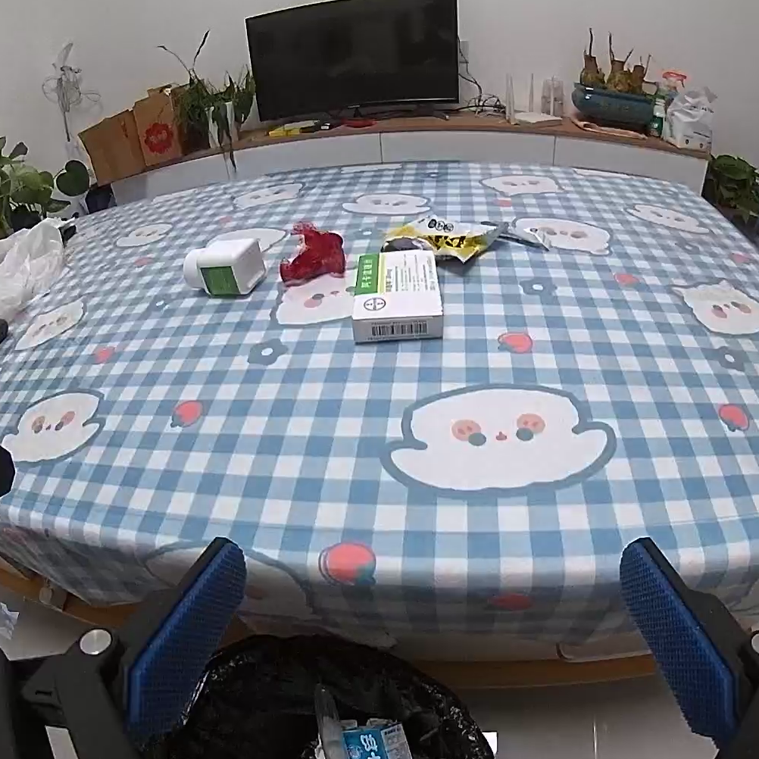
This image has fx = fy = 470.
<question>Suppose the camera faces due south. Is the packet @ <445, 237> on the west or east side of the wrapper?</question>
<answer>west</answer>
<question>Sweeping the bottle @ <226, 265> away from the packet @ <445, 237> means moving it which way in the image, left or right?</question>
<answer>left</answer>
